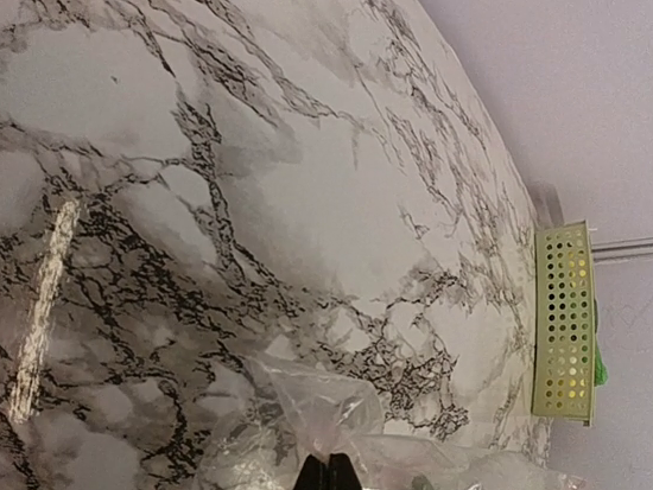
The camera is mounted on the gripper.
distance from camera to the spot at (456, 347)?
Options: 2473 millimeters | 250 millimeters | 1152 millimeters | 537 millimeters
250 millimeters

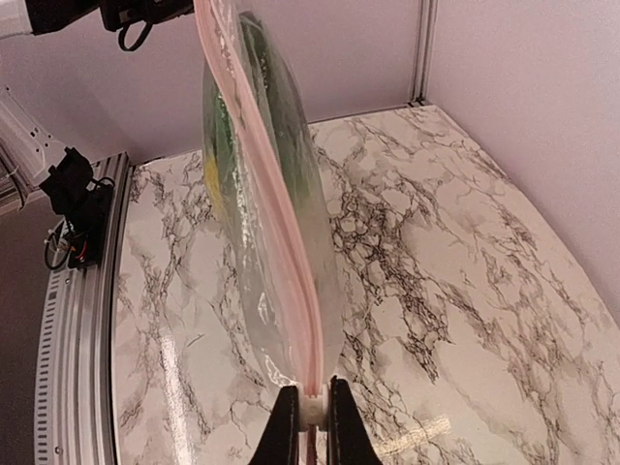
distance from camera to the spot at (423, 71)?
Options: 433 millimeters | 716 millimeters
716 millimeters

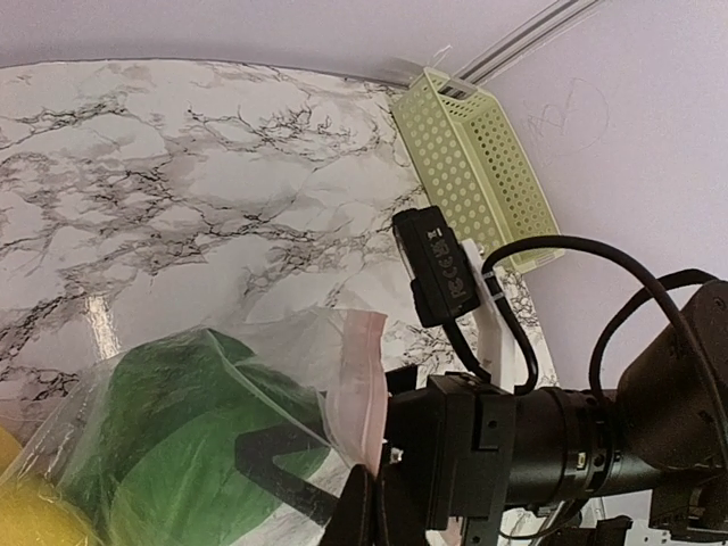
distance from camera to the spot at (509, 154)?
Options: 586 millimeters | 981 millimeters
586 millimeters

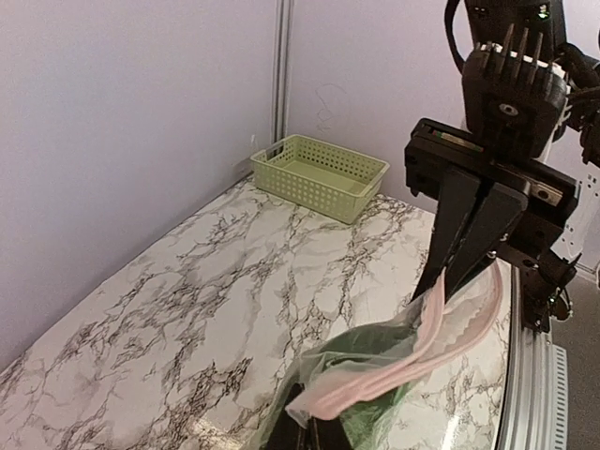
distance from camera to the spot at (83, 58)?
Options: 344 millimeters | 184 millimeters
344 millimeters

